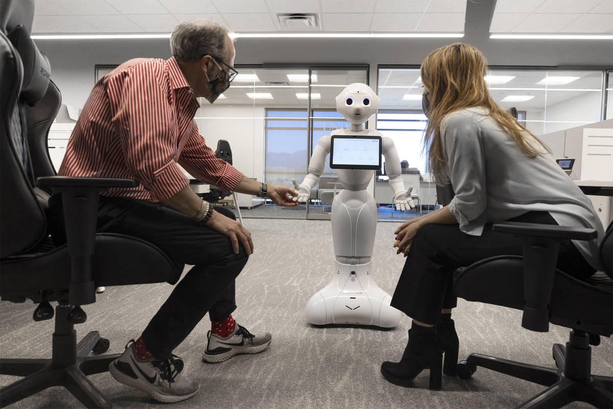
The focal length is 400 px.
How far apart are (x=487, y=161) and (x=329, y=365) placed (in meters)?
0.93

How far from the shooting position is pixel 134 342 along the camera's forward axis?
1.22 metres

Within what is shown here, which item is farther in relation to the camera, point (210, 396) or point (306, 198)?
point (306, 198)

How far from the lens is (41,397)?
4.08 ft

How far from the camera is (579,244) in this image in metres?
1.02

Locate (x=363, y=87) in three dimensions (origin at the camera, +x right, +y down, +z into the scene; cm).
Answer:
(32, -66, 225)

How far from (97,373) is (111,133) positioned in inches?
31.7

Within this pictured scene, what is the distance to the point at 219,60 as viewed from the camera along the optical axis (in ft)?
4.32

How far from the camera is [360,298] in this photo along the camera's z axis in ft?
6.53

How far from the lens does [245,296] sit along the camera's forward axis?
244 centimetres

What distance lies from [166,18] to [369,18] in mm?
2835

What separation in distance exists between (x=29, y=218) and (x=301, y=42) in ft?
20.4

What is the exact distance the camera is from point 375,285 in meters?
2.12

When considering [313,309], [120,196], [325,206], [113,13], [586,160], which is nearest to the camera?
[120,196]

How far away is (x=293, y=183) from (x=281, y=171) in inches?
203

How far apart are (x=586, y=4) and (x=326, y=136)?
475 centimetres

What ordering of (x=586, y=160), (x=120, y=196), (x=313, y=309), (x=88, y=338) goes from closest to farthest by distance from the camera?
(x=120, y=196) → (x=88, y=338) → (x=313, y=309) → (x=586, y=160)

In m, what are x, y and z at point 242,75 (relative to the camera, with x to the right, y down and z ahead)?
(-1.11, -2.25, 7.01)

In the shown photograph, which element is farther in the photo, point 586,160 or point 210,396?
point 586,160

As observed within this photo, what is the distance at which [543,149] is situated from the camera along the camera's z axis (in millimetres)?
1206

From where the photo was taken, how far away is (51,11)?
5.48 m

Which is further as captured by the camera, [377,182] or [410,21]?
[377,182]

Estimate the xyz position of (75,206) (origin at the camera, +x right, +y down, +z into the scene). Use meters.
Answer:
(-0.53, 0.01, 0.93)
